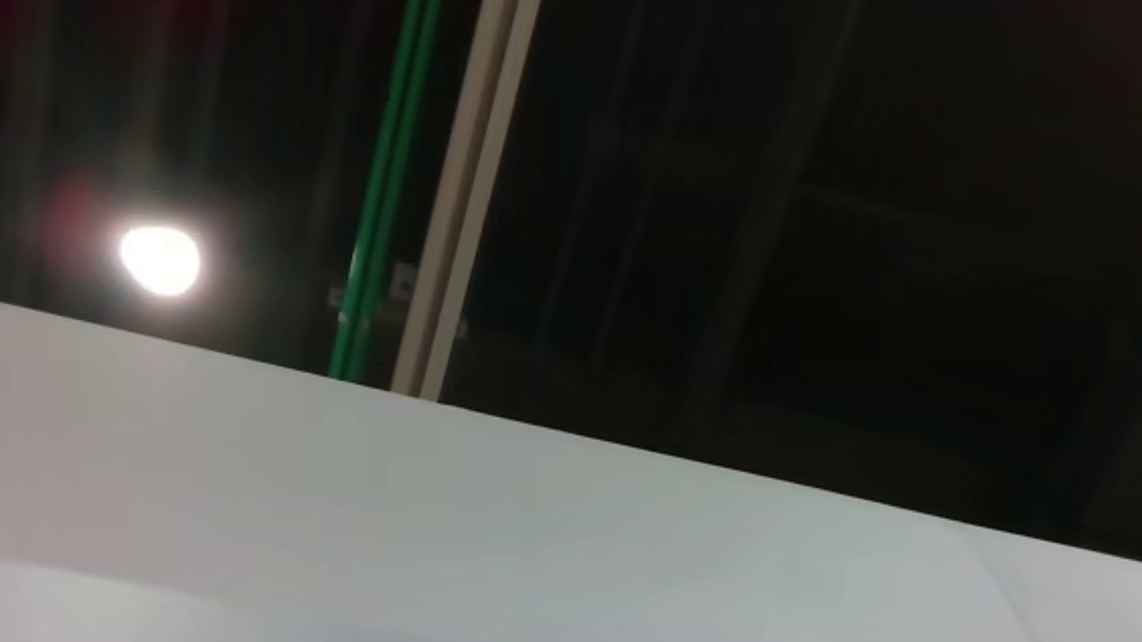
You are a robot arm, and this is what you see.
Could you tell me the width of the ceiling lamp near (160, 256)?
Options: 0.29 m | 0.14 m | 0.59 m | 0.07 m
0.14 m
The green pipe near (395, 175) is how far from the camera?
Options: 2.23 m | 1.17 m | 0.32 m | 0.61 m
2.23 m
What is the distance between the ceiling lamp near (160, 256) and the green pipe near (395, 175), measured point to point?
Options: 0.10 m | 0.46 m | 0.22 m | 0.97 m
0.46 m
